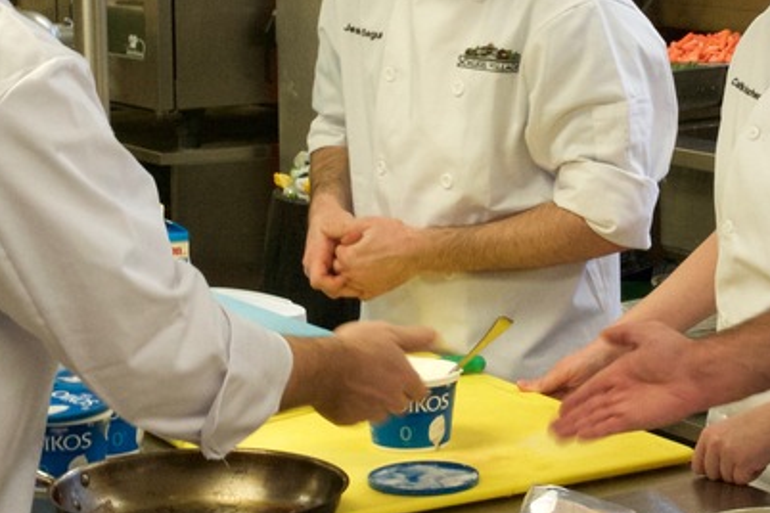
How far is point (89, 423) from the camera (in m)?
2.16
